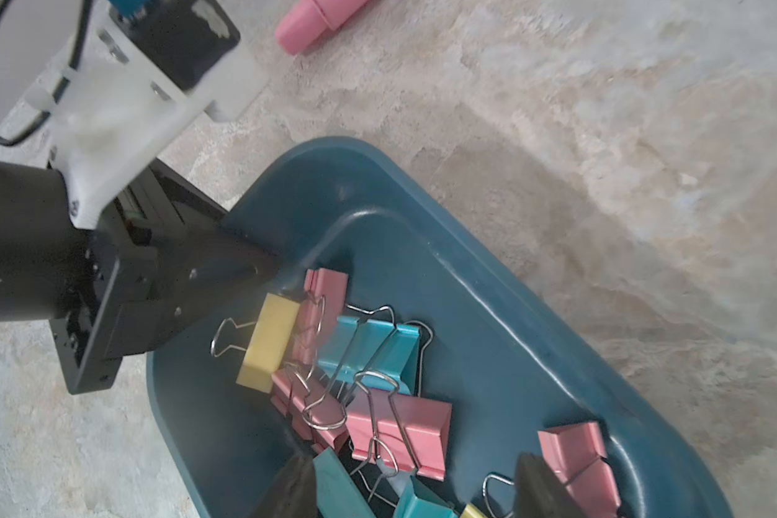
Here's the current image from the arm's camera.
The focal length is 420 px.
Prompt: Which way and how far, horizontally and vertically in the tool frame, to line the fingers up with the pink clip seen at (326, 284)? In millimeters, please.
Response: Left: 53 millimeters / down: 45 millimeters

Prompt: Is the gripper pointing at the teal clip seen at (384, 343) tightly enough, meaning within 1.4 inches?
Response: No

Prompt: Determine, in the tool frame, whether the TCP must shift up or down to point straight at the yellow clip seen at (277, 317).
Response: Down

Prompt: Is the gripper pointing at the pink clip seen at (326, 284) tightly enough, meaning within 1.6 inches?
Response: No

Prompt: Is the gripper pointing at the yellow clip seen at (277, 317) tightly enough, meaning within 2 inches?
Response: No

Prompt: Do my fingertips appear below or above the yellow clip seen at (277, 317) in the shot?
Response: Below

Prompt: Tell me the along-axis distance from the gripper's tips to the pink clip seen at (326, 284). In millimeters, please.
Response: Roughly 143 millimeters

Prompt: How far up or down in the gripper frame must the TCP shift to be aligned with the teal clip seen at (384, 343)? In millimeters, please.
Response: Down: 61 millimeters

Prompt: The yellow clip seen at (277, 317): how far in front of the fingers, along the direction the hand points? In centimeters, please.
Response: Roughly 13.7 centimeters

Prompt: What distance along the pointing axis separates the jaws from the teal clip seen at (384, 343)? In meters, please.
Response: Roughly 0.114 meters

